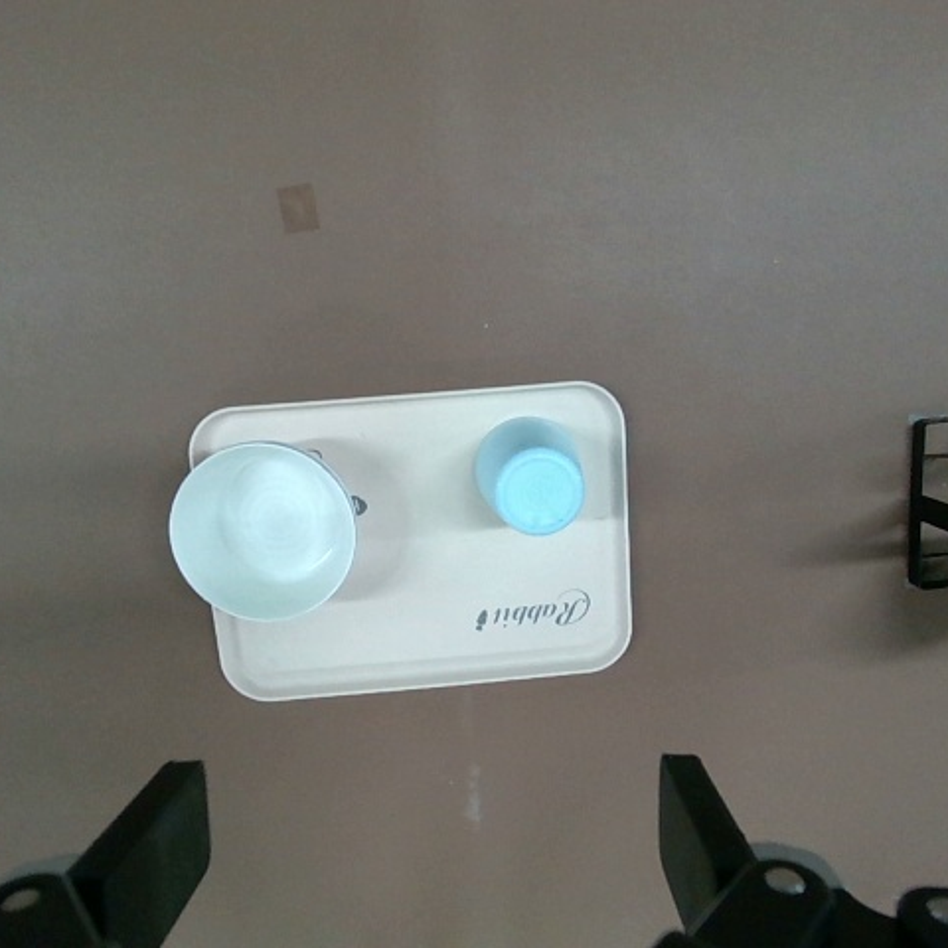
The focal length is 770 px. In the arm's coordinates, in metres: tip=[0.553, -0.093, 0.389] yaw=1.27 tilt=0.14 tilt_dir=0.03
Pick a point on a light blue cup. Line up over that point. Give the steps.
Light blue cup: pixel (530, 482)
Where the gripper would land: (446, 451)
Offset right in the picture ≈ 0.048 m
Offset up in the picture ≈ -0.001 m
Picture right, in the arm's axes = (cos(yaw), sin(yaw)) = (cos(1.27), sin(1.27)) = (0.296, 0.955)
Picture up, in the arm's axes = (-sin(yaw), cos(yaw)) = (-0.955, 0.296)
Move = offset right * picture right + offset up * picture up = 0.048 * (0.296, 0.955) + (-0.001) * (-0.955, 0.296) = (0.015, 0.046) m
New position = tip + move = (0.553, -0.093) + (0.015, 0.046) = (0.568, -0.047) m
Distance to move = sqrt(0.015^2 + 0.046^2) = 0.048 m
Lined up before the move (within 0.02 m)? 0.048 >= 0.02, so no
